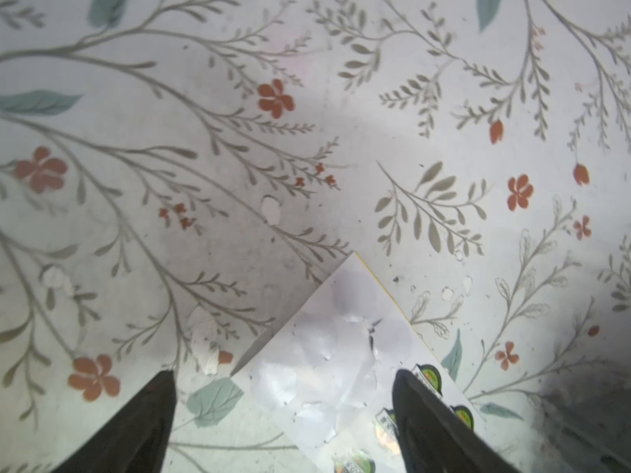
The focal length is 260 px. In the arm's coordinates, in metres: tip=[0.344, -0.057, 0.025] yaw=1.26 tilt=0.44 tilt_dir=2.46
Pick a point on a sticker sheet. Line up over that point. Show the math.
Sticker sheet: at (320, 377)
Where the gripper would land: (283, 353)
Offset right in the image: about 0.016 m
Offset up in the image: about -0.012 m
Image right, in the arm's axes = (cos(yaw), sin(yaw)) = (cos(1.26), sin(1.26)) = (0.306, 0.952)
Image up, in the arm's axes = (-sin(yaw), cos(yaw)) = (-0.952, 0.306)
Move = offset right * image right + offset up * image up = 0.016 * (0.306, 0.952) + (-0.012) * (-0.952, 0.306) = (0.016, 0.012) m
Target = tip + move = (0.344, -0.057) + (0.016, 0.012) = (0.360, -0.045) m
Length of the move = sqrt(0.016^2 + 0.012^2) = 0.02000 m
Lined up before the move (within 0.02 m)? 0.02000 >= 0.02, so no
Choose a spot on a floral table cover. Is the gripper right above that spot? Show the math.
Floral table cover: at (173, 151)
Where the gripper would land: (283, 353)
Offset right in the image: about -0.042 m
Offset up in the image: about 0.080 m
Image right, in the arm's axes = (cos(yaw), sin(yaw)) = (cos(1.26), sin(1.26)) = (0.306, 0.952)
Image up, in the arm's axes = (-sin(yaw), cos(yaw)) = (-0.952, 0.306)
Move = offset right * image right + offset up * image up = -0.042 * (0.306, 0.952) + 0.080 * (-0.952, 0.306) = (-0.089, -0.016) m
Target = tip + move = (0.344, -0.057) + (-0.089, -0.016) = (0.255, -0.073) m
Length of the move = sqrt((-0.089)^2 + (-0.016)^2) = 0.090 m
Lined up (within 0.02 m)? 0.090 >= 0.02, so no
